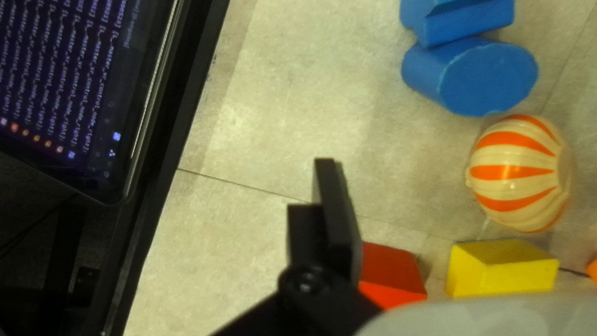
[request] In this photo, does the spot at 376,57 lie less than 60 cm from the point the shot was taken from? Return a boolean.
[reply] True
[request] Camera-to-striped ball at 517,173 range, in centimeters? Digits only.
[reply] 25.7
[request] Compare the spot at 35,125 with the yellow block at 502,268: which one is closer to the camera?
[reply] spot at 35,125
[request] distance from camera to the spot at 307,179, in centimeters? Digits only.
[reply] 28.4
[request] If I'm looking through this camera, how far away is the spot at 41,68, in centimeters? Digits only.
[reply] 24.1
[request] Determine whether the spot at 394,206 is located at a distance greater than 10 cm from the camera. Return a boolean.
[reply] True
